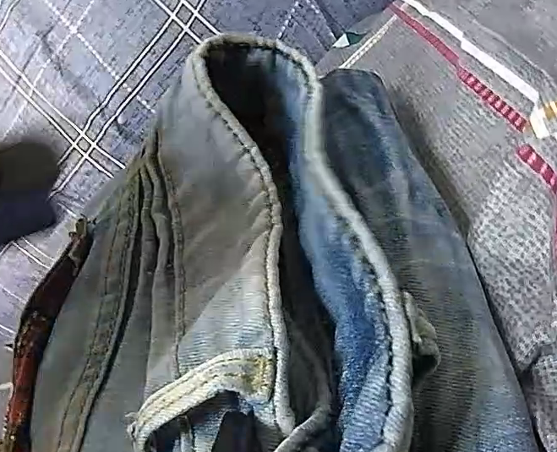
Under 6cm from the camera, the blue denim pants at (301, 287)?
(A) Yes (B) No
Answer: B
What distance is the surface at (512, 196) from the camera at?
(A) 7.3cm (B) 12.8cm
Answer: B
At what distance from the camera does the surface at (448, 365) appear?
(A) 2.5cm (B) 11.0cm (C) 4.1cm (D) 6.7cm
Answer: B
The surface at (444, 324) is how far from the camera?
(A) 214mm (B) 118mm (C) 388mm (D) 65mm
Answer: B
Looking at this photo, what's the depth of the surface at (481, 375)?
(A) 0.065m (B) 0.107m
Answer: B
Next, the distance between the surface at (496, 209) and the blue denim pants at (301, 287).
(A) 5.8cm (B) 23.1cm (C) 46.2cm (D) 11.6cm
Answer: A
